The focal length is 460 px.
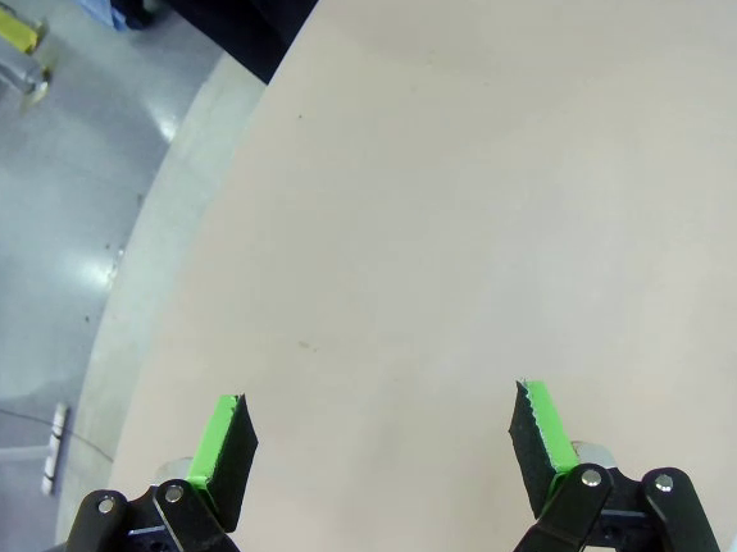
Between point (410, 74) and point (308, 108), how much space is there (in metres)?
0.11

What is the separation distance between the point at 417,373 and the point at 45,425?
2299 mm

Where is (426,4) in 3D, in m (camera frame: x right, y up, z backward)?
(0.061, 0.295, -0.442)

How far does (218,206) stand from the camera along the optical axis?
47.7 cm

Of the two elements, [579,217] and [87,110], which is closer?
[579,217]

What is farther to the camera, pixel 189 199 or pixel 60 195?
pixel 60 195

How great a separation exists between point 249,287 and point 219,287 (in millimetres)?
36

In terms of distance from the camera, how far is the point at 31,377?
1.89m

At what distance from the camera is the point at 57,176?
2012 millimetres

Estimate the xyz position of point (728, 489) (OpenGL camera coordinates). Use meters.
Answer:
(0.302, -0.180, -0.275)

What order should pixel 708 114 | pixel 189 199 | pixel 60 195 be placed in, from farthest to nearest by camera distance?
pixel 60 195, pixel 189 199, pixel 708 114

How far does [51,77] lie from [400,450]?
3.06m

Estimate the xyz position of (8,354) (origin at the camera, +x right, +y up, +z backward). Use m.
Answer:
(-1.979, -0.424, -1.980)

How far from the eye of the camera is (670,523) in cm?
7.2

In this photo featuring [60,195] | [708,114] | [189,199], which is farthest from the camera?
[60,195]

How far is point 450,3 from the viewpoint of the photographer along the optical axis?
0.43m

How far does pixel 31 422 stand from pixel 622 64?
266.7cm

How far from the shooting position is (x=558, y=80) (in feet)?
1.26

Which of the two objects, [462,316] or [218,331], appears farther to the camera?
[218,331]

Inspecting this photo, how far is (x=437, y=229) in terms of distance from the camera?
397 mm

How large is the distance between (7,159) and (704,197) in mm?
3316

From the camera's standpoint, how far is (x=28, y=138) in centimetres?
219.5

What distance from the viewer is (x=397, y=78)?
436 millimetres
